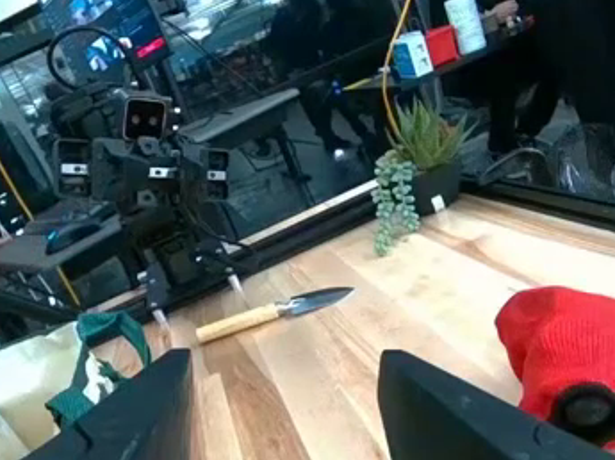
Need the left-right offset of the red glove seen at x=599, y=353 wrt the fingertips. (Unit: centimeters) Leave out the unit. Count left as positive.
-16.4

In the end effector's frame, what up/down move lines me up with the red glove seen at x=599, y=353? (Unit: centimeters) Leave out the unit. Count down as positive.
8.0

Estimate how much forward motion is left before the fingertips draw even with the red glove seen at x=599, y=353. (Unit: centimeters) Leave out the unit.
15.4

